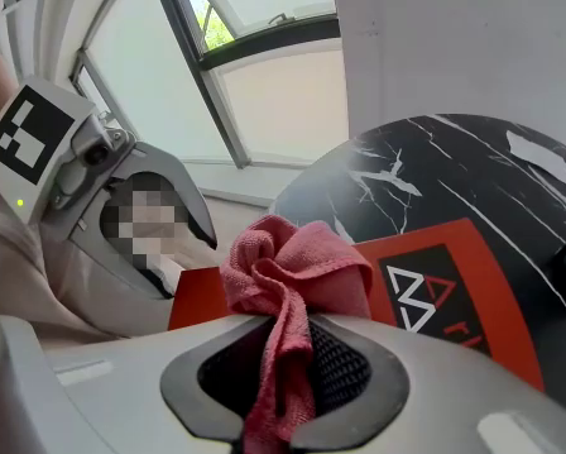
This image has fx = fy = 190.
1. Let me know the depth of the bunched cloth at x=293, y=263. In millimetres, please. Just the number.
113
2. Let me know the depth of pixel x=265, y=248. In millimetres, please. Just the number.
118
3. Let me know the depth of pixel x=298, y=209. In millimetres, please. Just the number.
222
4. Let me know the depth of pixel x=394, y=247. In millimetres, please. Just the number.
127
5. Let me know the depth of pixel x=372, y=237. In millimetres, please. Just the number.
174
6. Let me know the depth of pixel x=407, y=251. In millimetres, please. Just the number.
122
